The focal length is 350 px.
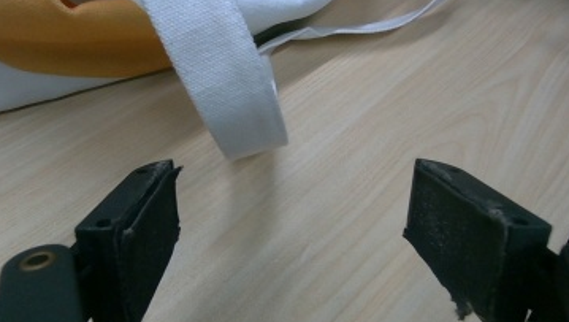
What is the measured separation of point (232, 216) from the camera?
5.95 inches

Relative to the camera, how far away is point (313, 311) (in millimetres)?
134

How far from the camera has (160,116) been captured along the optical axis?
0.583ft

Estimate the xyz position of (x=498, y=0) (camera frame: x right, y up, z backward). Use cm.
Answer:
(16.8, 12.6, -27.6)

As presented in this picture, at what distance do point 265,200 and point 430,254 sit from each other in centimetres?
8.1

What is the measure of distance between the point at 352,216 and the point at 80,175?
0.416ft

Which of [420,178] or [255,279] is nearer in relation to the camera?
[420,178]

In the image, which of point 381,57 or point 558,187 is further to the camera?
point 381,57

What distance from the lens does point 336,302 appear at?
0.137 m

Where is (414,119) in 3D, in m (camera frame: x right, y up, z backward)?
(0.072, 0.023, -0.195)

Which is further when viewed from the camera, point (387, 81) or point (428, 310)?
point (387, 81)

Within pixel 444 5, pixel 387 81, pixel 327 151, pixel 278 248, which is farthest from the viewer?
pixel 444 5

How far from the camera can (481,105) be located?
0.207 meters

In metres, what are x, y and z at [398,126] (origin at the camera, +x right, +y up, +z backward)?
(0.062, 0.019, -0.191)

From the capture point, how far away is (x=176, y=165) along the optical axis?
16.2cm

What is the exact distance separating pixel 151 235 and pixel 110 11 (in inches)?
3.51

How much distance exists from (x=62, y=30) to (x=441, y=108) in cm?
19.0

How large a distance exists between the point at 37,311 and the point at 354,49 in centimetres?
21.4

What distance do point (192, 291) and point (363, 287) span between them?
2.68 inches

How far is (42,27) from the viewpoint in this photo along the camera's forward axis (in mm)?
113

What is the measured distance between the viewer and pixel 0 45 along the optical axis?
0.123 metres

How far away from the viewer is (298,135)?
180 millimetres

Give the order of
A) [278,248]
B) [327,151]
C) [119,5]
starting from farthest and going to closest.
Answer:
[327,151]
[278,248]
[119,5]
